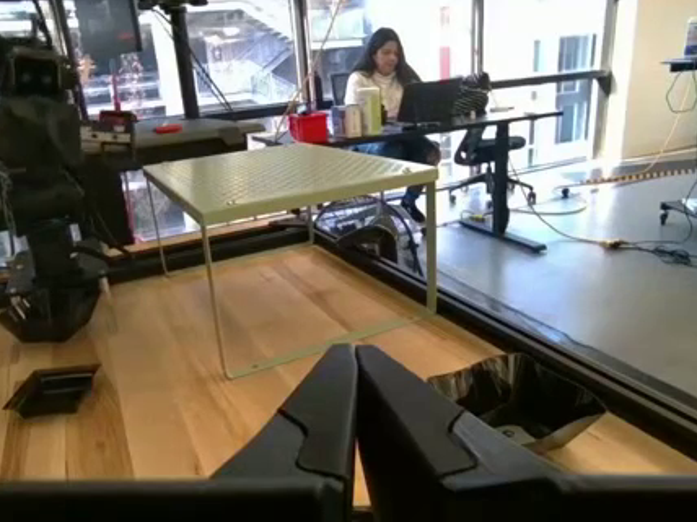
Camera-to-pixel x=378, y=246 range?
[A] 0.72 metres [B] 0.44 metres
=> A
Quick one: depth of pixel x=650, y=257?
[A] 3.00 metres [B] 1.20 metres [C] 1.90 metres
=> A
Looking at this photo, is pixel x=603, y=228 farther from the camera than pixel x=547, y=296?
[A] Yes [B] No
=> A
